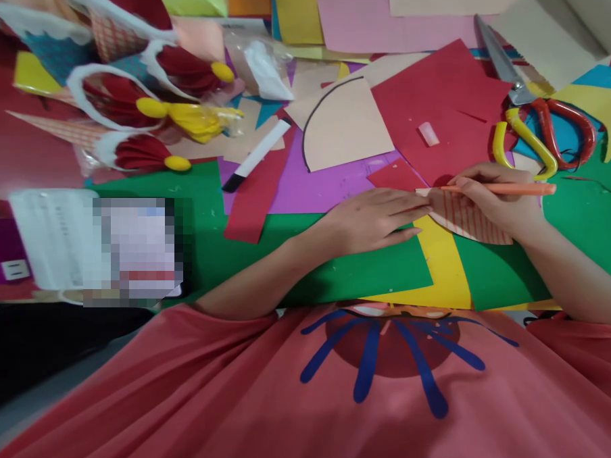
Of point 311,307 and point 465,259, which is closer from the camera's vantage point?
point 465,259

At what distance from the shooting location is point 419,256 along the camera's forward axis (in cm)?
23.4

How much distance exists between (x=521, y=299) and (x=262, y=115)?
44.0cm

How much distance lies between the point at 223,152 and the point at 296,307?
26.7 cm

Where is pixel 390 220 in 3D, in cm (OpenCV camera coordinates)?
(8.0, -1.1, 19.6)

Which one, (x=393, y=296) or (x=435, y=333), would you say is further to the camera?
(x=393, y=296)

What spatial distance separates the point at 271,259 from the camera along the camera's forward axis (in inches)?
10.06

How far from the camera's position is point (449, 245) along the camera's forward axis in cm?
22.1

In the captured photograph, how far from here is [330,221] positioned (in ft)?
0.74

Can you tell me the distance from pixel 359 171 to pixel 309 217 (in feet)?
0.31

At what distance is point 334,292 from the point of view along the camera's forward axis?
0.950ft

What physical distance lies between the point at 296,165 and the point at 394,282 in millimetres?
221

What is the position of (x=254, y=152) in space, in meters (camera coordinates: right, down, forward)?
(-0.051, -0.112, 0.275)

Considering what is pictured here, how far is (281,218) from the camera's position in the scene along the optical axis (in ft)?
0.95

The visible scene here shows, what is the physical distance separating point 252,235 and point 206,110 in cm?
17.3

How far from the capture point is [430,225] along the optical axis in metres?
0.22

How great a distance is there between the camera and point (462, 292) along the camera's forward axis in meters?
0.23

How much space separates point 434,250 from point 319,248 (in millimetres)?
138

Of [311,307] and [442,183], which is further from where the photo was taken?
[311,307]

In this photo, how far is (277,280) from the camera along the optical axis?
0.833 ft

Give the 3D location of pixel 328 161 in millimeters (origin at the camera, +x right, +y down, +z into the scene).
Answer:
(26, -102, 252)
